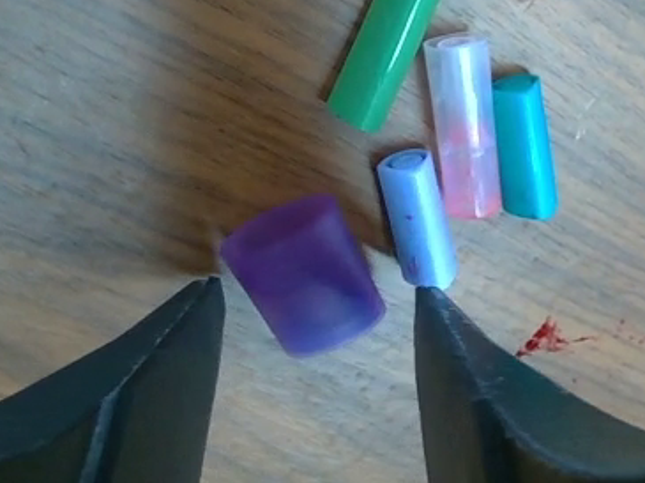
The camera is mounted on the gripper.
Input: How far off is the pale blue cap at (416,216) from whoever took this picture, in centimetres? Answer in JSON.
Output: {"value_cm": 14.9}
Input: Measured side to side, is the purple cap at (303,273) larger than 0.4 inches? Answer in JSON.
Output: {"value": true}
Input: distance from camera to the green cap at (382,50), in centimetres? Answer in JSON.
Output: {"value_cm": 13.6}
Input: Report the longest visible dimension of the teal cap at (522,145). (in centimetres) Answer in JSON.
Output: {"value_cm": 3.3}
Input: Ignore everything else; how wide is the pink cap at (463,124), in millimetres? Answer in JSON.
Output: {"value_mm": 12}
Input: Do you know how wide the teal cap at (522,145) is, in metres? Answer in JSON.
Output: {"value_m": 0.011}
